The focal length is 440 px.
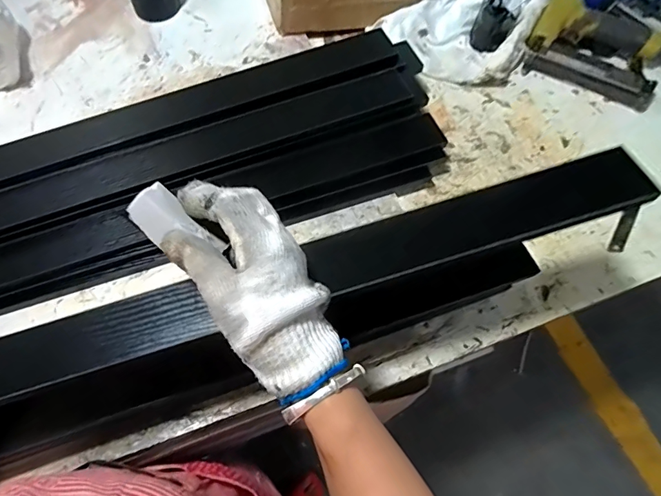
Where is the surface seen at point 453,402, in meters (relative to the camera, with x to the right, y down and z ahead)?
(0.375, 0.490, 1.384)

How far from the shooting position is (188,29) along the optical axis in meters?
0.75

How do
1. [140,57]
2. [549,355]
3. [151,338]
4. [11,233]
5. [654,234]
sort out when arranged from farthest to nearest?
[549,355]
[140,57]
[654,234]
[11,233]
[151,338]

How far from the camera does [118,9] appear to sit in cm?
77.3

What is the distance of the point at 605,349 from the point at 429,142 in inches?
51.51

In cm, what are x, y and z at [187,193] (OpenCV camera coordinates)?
(-10.0, -3.7, 29.6)

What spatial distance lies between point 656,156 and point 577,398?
2.925 feet

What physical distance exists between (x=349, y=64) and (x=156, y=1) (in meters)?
0.36

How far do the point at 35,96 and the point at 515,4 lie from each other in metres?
0.78

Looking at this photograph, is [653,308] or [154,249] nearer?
[154,249]

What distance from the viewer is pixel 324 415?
27.5 cm

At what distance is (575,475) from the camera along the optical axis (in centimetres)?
126.2

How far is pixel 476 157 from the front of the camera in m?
0.68

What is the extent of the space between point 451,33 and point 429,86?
114 mm

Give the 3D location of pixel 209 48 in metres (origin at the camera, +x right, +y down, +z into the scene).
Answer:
(-0.204, -0.327, 0.737)

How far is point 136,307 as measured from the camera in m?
0.34

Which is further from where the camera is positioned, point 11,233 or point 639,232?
point 639,232

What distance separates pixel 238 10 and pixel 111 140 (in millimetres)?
376

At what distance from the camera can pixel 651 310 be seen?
1.53m

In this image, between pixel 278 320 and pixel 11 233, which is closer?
pixel 278 320

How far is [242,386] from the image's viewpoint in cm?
47.6

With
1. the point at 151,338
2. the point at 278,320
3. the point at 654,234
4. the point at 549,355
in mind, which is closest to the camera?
the point at 278,320

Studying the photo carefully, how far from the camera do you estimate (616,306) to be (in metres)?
1.56
